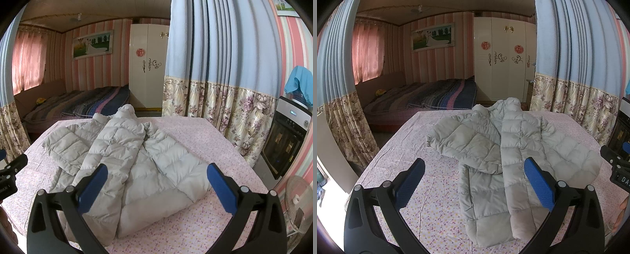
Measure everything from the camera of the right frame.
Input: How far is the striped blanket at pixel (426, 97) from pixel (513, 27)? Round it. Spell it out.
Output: eight feet
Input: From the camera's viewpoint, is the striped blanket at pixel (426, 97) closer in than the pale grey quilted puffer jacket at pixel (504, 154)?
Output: no
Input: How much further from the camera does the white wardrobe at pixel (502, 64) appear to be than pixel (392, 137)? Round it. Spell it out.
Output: six feet
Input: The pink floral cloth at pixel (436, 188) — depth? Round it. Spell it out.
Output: one foot
